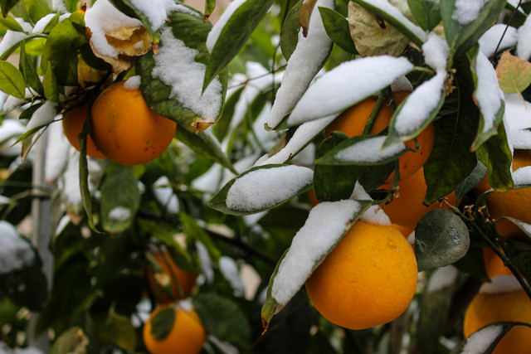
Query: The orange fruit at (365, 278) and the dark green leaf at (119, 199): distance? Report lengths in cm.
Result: ~42.8 centimeters.
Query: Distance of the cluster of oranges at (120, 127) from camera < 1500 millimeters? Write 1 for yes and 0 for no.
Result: 1
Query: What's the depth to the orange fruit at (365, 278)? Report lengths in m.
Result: ~0.496 meters.
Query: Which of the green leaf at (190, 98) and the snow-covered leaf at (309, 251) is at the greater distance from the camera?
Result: The green leaf.
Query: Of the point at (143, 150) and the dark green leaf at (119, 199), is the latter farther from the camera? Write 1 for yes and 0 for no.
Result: 1
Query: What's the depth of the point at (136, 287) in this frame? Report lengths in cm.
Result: ~108.5 centimeters.
